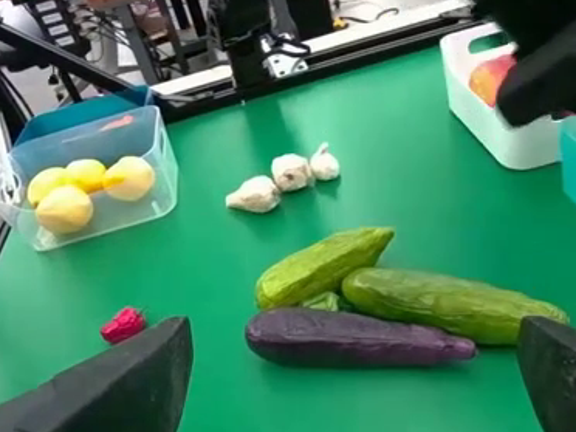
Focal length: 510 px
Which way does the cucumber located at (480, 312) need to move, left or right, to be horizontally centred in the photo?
Left.
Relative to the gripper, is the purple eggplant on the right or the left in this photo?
Left.
